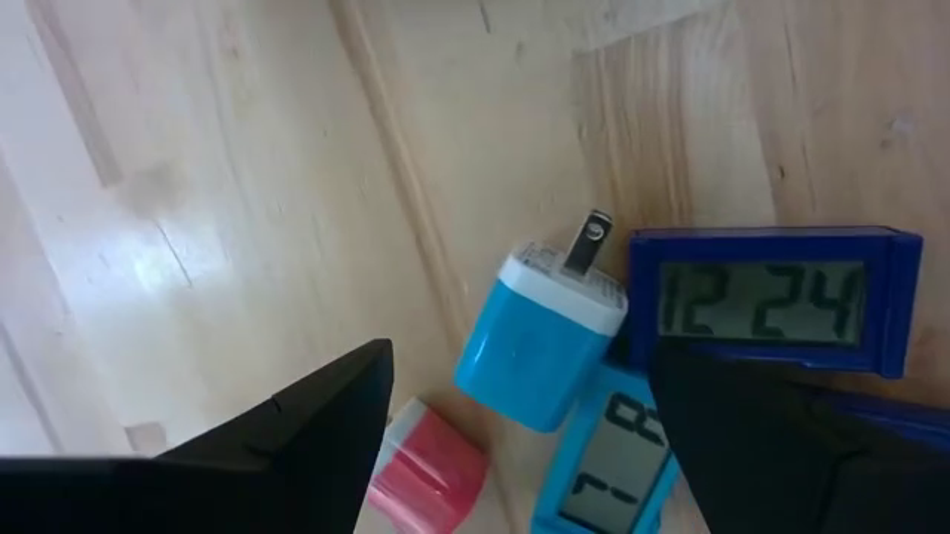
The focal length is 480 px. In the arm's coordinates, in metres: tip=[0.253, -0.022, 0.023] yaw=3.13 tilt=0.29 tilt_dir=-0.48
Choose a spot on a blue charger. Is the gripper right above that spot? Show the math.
Blue charger: at (538, 340)
Going straight down, the gripper lands at: (530, 341)
Gap right in the image: about 0.002 m
Gap up in the image: about 0.000 m
Image right, in the arm's axes = (cos(yaw), sin(yaw)) = (cos(3.13), sin(3.13)) = (-1.000, 0.012)
Image up, in the arm's axes = (-sin(yaw), cos(yaw)) = (-0.012, -1.000)
Move = gap right * image right + gap up * image up = 0.002 * (-1.000, 0.012) + 0.000 * (-0.012, -1.000) = (-0.002, 0.000) m
Target = tip + move = (0.253, -0.022) + (-0.002, 0.000) = (0.251, -0.022) m
Distance to move = sqrt((-0.002)^2 + 0.000^2) = 0.002 m
Lined up (within 0.02 m)? 0.002 < 0.02, so yes
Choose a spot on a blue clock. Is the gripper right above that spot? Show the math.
Blue clock: at (765, 301)
Going straight down, the gripper lands at: (530, 341)
Gap right in the image: about 0.056 m
Gap up in the image: about 0.009 m
Image right, in the arm's axes = (cos(yaw), sin(yaw)) = (cos(3.13), sin(3.13)) = (-1.000, 0.012)
Image up, in the arm's axes = (-sin(yaw), cos(yaw)) = (-0.012, -1.000)
Move = gap right * image right + gap up * image up = 0.056 * (-1.000, 0.012) + 0.009 * (-0.012, -1.000) = (-0.056, -0.008) m
Target = tip + move = (0.253, -0.022) + (-0.056, -0.008) = (0.197, -0.030) m
Distance to move = sqrt((-0.056)^2 + (-0.008)^2) = 0.057 m
Lined up (within 0.02 m)? 0.057 >= 0.02, so no
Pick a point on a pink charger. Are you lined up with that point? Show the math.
Pink charger: at (431, 473)
Going straight down, the gripper lands at: (530, 341)
Gap right in the image: about -0.029 m
Gap up in the image: about -0.046 m
Image right, in the arm's axes = (cos(yaw), sin(yaw)) = (cos(3.13), sin(3.13)) = (-1.000, 0.012)
Image up, in the arm's axes = (-sin(yaw), cos(yaw)) = (-0.012, -1.000)
Move = gap right * image right + gap up * image up = -0.029 * (-1.000, 0.012) + (-0.046) * (-0.012, -1.000) = (0.030, 0.046) m
Target = tip + move = (0.253, -0.022) + (0.030, 0.046) = (0.283, 0.024) m
Distance to move = sqrt(0.030^2 + 0.046^2) = 0.055 m
Lined up (within 0.02 m)? 0.055 >= 0.02, so no
